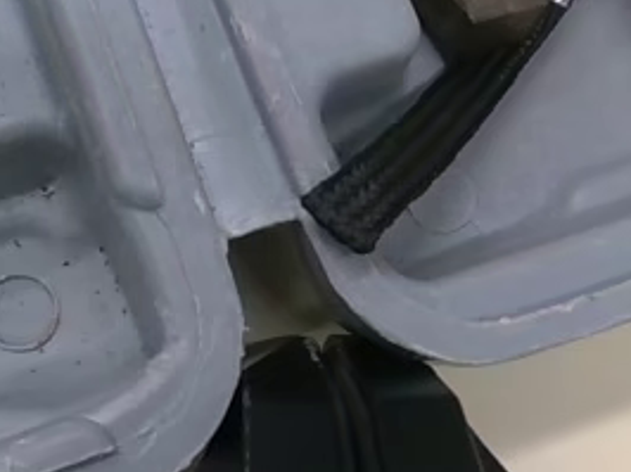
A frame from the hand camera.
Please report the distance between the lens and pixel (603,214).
Roughly 10.5 centimeters
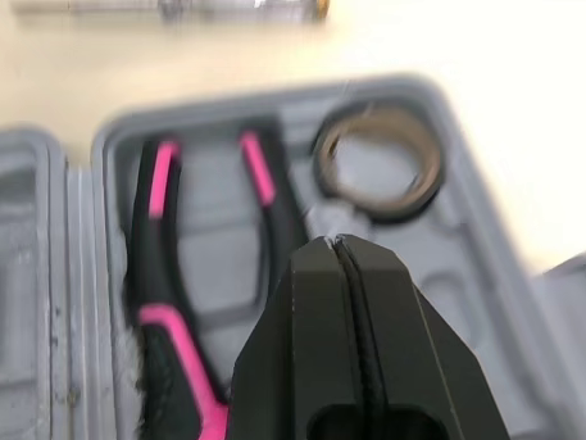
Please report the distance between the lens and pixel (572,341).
Roughly 13.4 centimeters
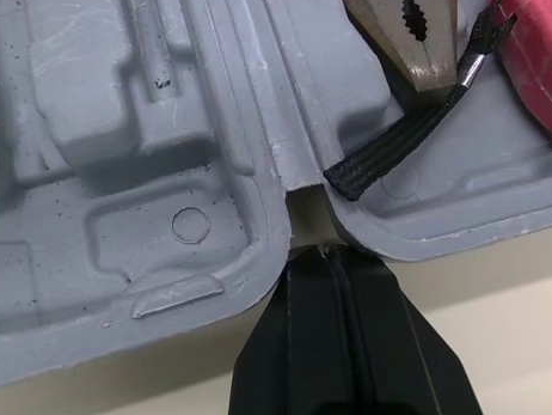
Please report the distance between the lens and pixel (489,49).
Roughly 10.7 centimeters
